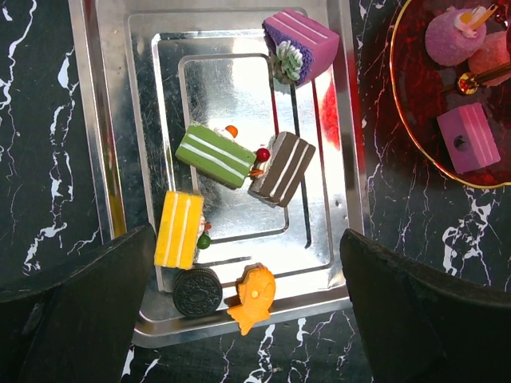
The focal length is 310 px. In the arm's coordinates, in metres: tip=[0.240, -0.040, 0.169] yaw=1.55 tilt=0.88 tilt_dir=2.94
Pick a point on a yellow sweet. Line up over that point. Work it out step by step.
Yellow sweet: at (176, 243)
Going straight down, the gripper lands at: (215, 211)
Gap right in the image ≈ -0.035 m
Gap up in the image ≈ -0.026 m
Image right, in the arm's axes = (cos(yaw), sin(yaw)) = (cos(1.55), sin(1.55)) = (0.021, 1.000)
Image up, in the arm's axes = (-sin(yaw), cos(yaw)) = (-1.000, 0.021)
Move = gap right × image right + gap up × image up = -0.035 × (0.021, 1.000) + (-0.026) × (-1.000, 0.021) = (0.025, -0.036) m
Goal = tip + move = (0.240, -0.040) + (0.025, -0.036) = (0.265, -0.076) m
Distance to move = √(0.025² + (-0.036)²) = 0.044 m
Lined up to begin with (within 0.02 m)? 0.044 ≥ 0.02, so no
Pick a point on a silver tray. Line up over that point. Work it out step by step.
Silver tray: at (164, 64)
Going straight down, the gripper lands at: (215, 211)
Gap right in the image ≈ -0.049 m
Gap up in the image ≈ 0.136 m
Image right, in the arm's axes = (cos(yaw), sin(yaw)) = (cos(1.55), sin(1.55)) = (0.021, 1.000)
Image up, in the arm's axes = (-sin(yaw), cos(yaw)) = (-1.000, 0.021)
Move = gap right × image right + gap up × image up = -0.049 × (0.021, 1.000) + 0.136 × (-1.000, 0.021) = (-0.137, -0.046) m
Goal = tip + move = (0.240, -0.040) + (-0.137, -0.046) = (0.103, -0.086) m
Distance to move = √((-0.137)² + (-0.046)²) = 0.145 m
Lined up to begin with (within 0.02 m)? 0.145 ≥ 0.02, so no
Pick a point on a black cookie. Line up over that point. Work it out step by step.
Black cookie: at (197, 287)
Going straight down, the gripper lands at: (215, 211)
Gap right in the image ≈ -0.018 m
Gap up in the image ≈ -0.069 m
Image right, in the arm's axes = (cos(yaw), sin(yaw)) = (cos(1.55), sin(1.55)) = (0.021, 1.000)
Image up, in the arm's axes = (-sin(yaw), cos(yaw)) = (-1.000, 0.021)
Move = gap right × image right + gap up × image up = -0.018 × (0.021, 1.000) + (-0.069) × (-1.000, 0.021) = (0.069, -0.019) m
Goal = tip + move = (0.240, -0.040) + (0.069, -0.019) = (0.309, -0.059) m
Distance to move = √(0.069² + (-0.019)²) = 0.072 m
Lined up to begin with (within 0.02 m)? 0.072 ≥ 0.02, so no
